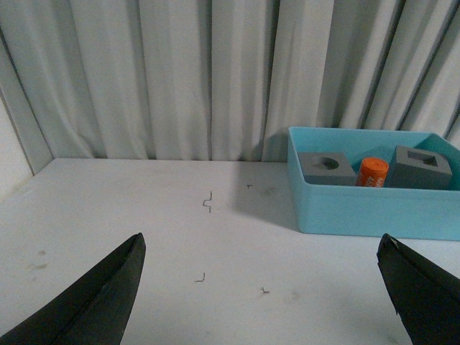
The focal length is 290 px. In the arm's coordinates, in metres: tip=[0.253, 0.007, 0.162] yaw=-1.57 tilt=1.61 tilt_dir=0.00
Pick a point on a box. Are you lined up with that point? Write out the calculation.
Box: at (333, 210)
Going straight down, the gripper lands: below the image
Offset right in the image ≈ 0.161 m
Offset up in the image ≈ 0.292 m
Image right, in the arm's axes = (cos(yaw), sin(yaw)) = (cos(-1.57), sin(-1.57)) = (0.001, -1.000)
Image up, in the arm's axes = (-sin(yaw), cos(yaw)) = (1.000, 0.001)
Move = offset right × image right + offset up × image up = 0.161 × (0.001, -1.000) + 0.292 × (1.000, 0.001) = (0.292, -0.161) m
Target = tip + move = (0.253, 0.007) + (0.292, -0.161) = (0.545, -0.154) m
Distance to move = √(0.292² + (-0.161)²) = 0.333 m
Lined up (within 0.02 m)? 0.333 ≥ 0.02, so no
